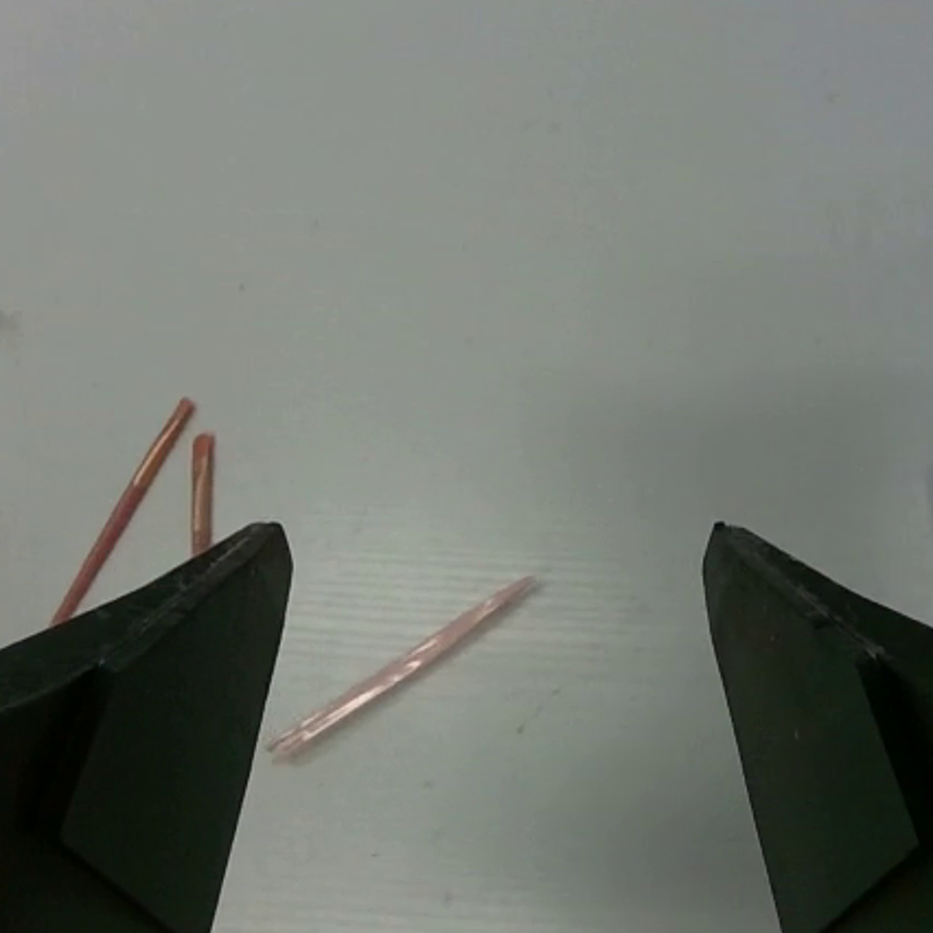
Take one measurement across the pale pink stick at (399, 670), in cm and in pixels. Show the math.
True span ≈ 10.8 cm
Edge pixels: (274, 754), (535, 580)
Span in pixels = √((535 - 274)² + (754 - 580)²) = 314 px
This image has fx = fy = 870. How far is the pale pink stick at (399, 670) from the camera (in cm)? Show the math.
Depth = focal length × true span / span in pixels = 870 × 10.8 / 314 = 29.9 cm
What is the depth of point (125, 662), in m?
0.087
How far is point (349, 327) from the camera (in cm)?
34.2
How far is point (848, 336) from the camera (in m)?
0.312
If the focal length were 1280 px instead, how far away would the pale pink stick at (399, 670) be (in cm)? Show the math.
Depth = focal length × true span / span in pixels = 1280 × 10.8 / 314 = 44.0 cm
